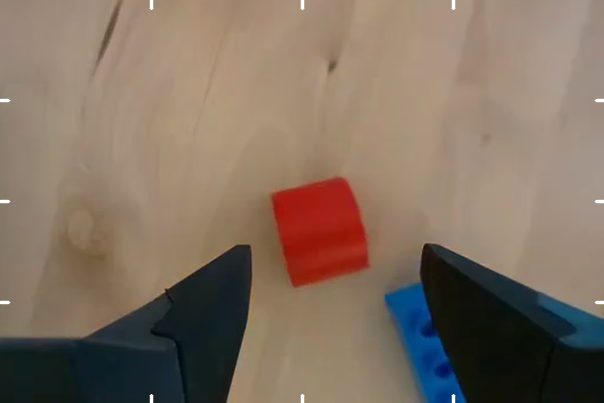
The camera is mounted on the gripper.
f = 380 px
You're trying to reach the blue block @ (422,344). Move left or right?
right
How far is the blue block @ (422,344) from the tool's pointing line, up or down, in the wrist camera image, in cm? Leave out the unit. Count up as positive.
-5.2
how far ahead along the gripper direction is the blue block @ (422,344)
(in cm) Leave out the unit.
2.6
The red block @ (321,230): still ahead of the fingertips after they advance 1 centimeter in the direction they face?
yes
